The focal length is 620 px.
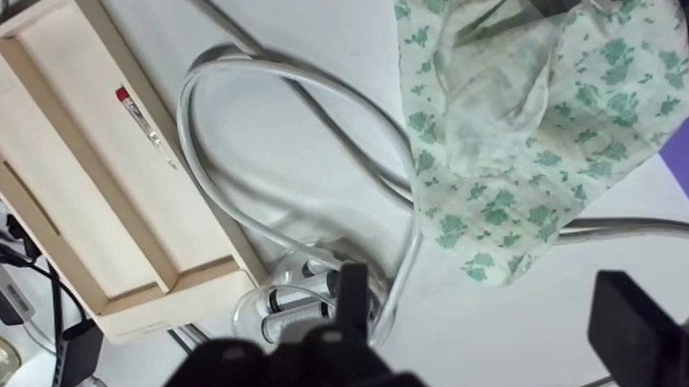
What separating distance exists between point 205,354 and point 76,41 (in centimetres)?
44.6

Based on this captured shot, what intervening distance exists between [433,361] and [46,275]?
41.0cm

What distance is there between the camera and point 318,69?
0.449m

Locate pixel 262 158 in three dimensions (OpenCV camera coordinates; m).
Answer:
(-0.065, -0.027, 0.499)

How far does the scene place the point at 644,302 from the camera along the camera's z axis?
14.0 centimetres

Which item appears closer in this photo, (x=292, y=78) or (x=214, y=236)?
(x=292, y=78)

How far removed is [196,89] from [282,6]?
101mm

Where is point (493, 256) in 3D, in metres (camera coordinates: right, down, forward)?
(0.115, 0.049, 0.472)

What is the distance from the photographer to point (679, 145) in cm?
39.2

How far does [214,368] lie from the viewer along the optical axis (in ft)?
0.359

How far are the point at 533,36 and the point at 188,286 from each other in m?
0.371

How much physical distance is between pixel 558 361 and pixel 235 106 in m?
0.337

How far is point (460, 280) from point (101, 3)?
1.139ft

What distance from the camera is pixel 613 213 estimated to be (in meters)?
0.431

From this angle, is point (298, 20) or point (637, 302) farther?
point (298, 20)

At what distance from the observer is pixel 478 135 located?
41.7 cm

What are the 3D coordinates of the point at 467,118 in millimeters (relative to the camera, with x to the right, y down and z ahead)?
(82, -49, 411)

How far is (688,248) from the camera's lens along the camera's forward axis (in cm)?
42.6

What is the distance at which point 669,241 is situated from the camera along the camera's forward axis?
0.427m

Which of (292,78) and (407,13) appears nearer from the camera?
(407,13)

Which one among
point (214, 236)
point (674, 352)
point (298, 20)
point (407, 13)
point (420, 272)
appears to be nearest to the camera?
point (674, 352)

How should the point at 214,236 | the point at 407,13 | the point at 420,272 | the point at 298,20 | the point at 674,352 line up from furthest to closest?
the point at 214,236 → the point at 420,272 → the point at 298,20 → the point at 407,13 → the point at 674,352

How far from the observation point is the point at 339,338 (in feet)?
0.398
